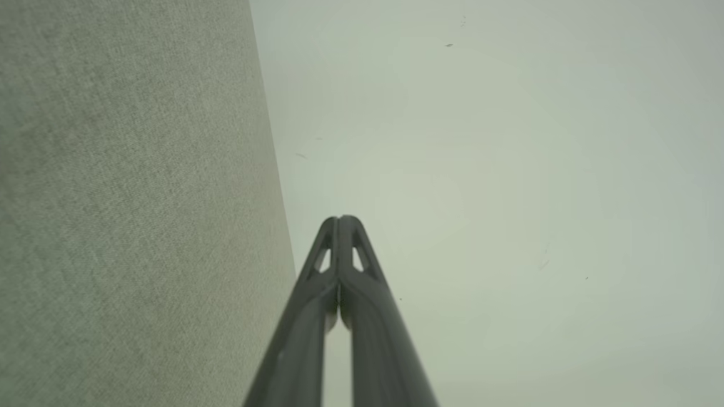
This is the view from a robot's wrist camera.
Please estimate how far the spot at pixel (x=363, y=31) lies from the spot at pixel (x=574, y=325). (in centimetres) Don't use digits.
sixty-eight centimetres
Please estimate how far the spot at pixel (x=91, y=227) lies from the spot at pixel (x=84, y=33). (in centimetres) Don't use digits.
nine centimetres
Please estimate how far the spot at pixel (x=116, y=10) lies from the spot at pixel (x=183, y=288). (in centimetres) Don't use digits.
seventeen centimetres
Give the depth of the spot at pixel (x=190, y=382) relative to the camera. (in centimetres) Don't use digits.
twenty-three centimetres
